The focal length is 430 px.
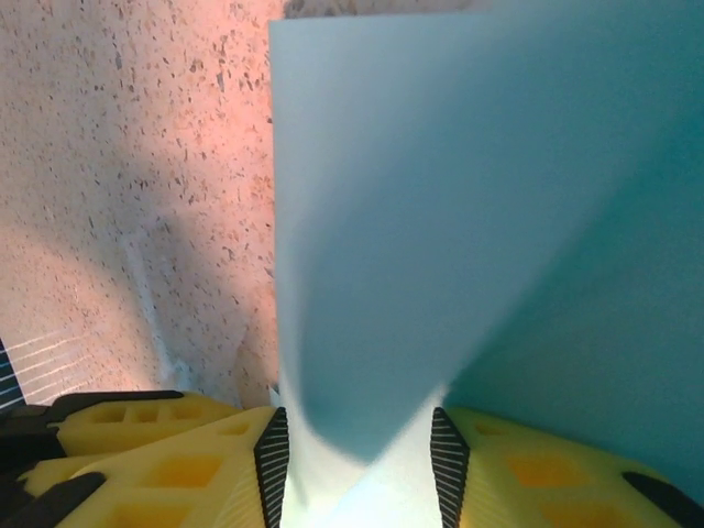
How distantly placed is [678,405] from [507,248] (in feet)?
0.109

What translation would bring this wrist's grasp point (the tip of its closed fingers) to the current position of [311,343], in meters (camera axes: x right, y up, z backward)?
(-0.012, 0.015, -0.019)

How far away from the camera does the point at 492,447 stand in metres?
0.069

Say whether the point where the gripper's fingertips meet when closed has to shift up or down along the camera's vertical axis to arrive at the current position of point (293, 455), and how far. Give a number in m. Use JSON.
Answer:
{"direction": "down", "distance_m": 0.026}

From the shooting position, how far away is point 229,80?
0.342 ft

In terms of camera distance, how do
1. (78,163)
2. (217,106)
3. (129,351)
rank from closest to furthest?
(217,106) < (78,163) < (129,351)

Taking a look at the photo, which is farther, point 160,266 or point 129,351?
point 129,351

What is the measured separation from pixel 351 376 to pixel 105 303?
167mm

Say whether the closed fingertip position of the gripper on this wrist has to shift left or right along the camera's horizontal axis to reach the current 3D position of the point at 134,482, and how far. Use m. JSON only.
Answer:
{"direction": "left", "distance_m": 0.033}

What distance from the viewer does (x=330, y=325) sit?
105mm

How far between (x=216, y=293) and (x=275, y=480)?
0.072m

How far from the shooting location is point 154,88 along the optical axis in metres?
0.127

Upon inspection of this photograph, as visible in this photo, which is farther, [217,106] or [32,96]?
[32,96]

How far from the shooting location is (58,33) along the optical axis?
0.157 meters

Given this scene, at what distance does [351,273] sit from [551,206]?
4.4 cm

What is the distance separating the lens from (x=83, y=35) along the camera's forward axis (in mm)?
146

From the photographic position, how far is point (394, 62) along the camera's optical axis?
0.075m

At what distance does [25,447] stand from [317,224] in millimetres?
107

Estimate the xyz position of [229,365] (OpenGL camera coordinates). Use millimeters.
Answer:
(-43, -34, -149)

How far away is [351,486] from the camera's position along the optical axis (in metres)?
0.121

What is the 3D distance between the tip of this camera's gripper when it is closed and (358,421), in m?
0.018

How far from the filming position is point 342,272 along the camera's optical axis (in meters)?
0.097

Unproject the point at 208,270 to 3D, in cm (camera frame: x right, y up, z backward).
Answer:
(-4.7, -0.1, -13.8)

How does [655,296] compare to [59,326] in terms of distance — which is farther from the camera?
[59,326]

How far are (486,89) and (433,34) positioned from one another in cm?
1.3

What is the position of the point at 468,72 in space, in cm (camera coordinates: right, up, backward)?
(1.8, 3.1, -6.7)

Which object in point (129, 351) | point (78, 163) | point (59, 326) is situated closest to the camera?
point (78, 163)
